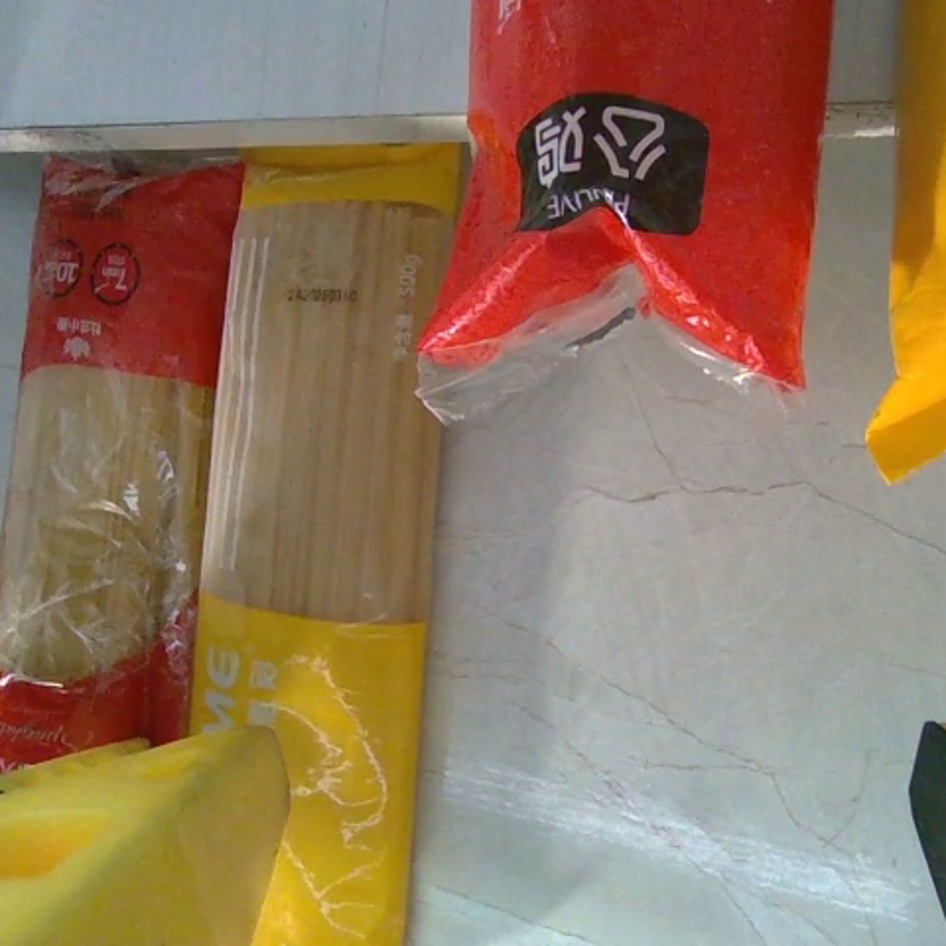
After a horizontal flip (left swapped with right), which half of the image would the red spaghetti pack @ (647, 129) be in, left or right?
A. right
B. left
B. left
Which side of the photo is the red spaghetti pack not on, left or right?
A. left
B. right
A. left
